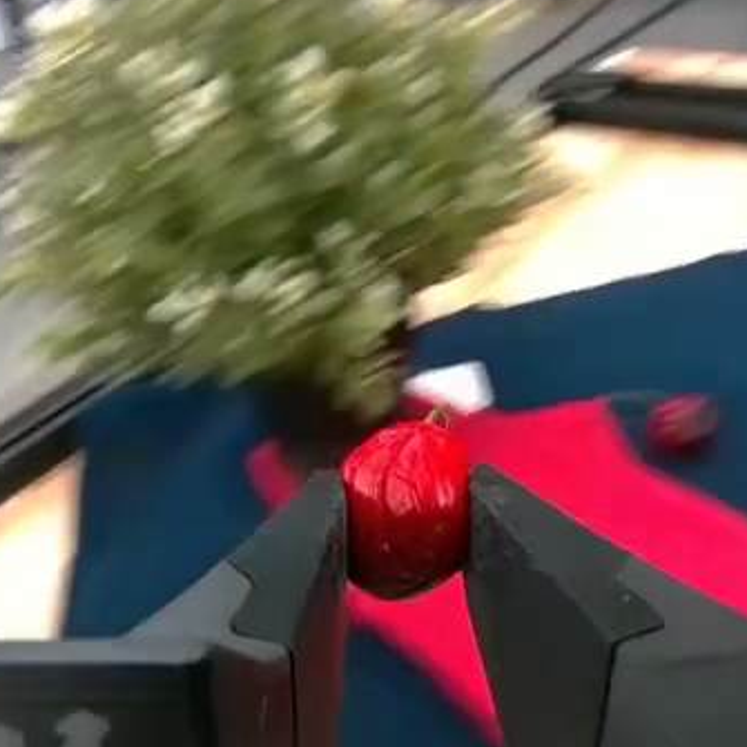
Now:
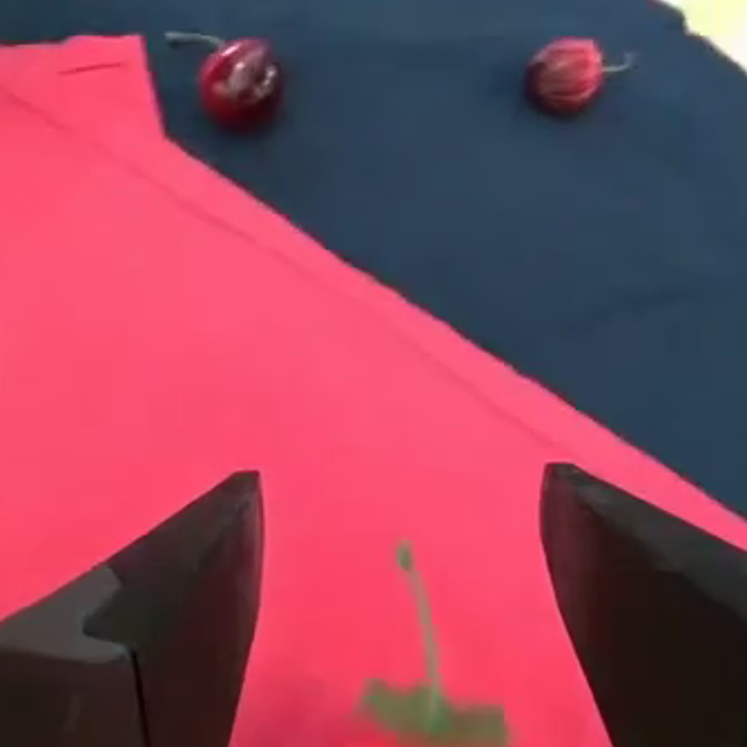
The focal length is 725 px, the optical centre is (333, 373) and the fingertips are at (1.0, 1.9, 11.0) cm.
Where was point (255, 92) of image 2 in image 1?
[698, 429]
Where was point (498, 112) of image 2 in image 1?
out of view
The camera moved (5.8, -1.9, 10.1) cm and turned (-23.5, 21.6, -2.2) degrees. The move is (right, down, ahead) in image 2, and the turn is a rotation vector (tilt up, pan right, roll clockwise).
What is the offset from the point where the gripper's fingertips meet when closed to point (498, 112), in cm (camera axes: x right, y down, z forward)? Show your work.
In image 1: out of view, so can't triangulate
Depth ~ 23.2 cm
Right of the camera = (x - centre x) * depth / focal length = (498 - 333) * 23.2 / 725 = 5.3 cm
Down from the camera = (y - centre y) * depth / focal length = (112 - 373) * 23.2 / 725 = -8.4 cm
Offset = (right, down, depth) - fingertips = (5.3, -8.4, 23.2) - (1.0, 1.9, 11.0) = (4.3, -10.3, 12.2) cm
Between the fingers? no
